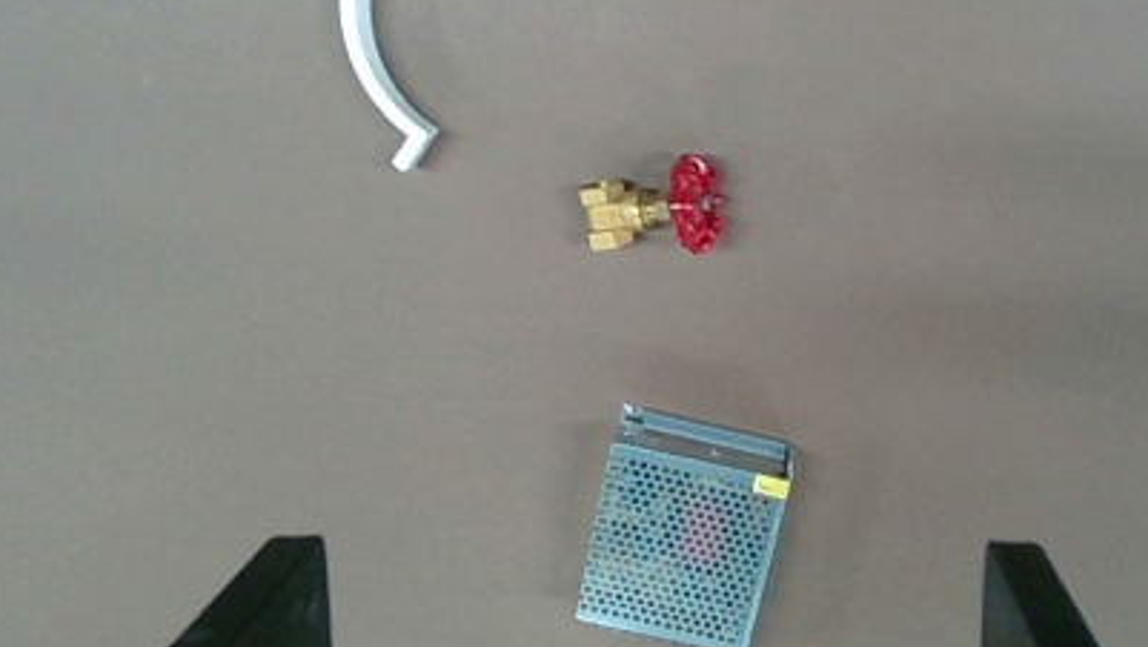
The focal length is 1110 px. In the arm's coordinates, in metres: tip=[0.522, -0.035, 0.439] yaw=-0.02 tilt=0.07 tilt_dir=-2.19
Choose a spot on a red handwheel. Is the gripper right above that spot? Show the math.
Red handwheel: at (694, 198)
Where the gripper would land: (737, 180)
Offset right in the image ≈ -0.021 m
Offset up in the image ≈ -0.003 m
Image right, in the arm's axes = (cos(yaw), sin(yaw)) = (cos(-0.02), sin(-0.02)) = (1.000, -0.020)
Image up, in the arm's axes = (-sin(yaw), cos(yaw)) = (0.020, 1.000)
Move = offset right × image right + offset up × image up = -0.021 × (1.000, -0.020) + (-0.003) × (0.020, 1.000) = (-0.021, -0.003) m
Target = tip + move = (0.522, -0.035) + (-0.021, -0.003) = (0.501, -0.038) m
Length of the move = √((-0.021)² + (-0.003)²) = 0.021 m
Lined up (within 0.02 m)? 0.021 ≥ 0.02, so no
